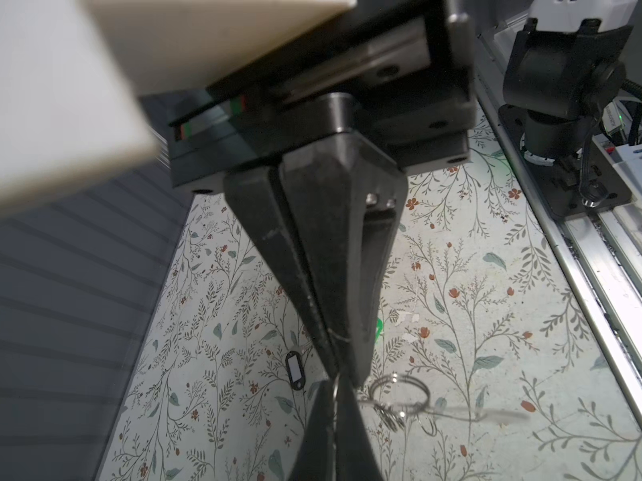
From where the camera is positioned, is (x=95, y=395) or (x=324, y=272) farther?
(x=95, y=395)

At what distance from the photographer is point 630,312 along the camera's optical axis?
0.768 feet

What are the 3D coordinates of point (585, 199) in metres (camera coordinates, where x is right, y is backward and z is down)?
(0.290, -0.282, -0.042)

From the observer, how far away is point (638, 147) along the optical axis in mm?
291

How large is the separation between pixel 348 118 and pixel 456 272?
0.31 metres

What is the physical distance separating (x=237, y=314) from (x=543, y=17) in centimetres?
52.3

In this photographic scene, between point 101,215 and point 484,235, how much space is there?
0.72 metres

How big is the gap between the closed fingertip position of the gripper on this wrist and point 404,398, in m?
0.24

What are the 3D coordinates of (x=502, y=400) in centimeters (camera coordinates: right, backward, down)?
(17.5, -25.1, 14.4)

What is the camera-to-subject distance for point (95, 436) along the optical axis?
50.6 centimetres

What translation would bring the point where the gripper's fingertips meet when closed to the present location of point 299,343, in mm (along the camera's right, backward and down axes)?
(-33, -297, 88)

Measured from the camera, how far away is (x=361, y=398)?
315 millimetres

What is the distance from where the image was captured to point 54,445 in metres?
0.46

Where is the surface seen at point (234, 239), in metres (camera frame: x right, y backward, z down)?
(-0.183, -0.590, -0.002)

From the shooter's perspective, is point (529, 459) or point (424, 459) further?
point (424, 459)

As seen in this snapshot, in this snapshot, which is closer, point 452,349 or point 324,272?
point 324,272

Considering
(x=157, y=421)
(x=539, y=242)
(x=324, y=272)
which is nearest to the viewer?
(x=324, y=272)

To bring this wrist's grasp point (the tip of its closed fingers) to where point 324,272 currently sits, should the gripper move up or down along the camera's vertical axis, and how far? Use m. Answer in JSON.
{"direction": "up", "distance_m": 0.042}

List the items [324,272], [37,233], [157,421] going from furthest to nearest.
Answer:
1. [37,233]
2. [157,421]
3. [324,272]

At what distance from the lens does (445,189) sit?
15.31 inches

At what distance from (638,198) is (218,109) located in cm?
40.9

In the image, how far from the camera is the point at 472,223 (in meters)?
0.34

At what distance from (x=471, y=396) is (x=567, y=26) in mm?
325

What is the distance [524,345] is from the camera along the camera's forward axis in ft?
0.86

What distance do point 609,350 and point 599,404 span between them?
46 mm

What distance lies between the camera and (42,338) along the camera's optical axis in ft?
1.56

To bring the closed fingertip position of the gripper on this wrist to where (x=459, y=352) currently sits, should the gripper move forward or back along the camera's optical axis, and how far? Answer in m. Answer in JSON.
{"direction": "forward", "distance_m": 0.193}
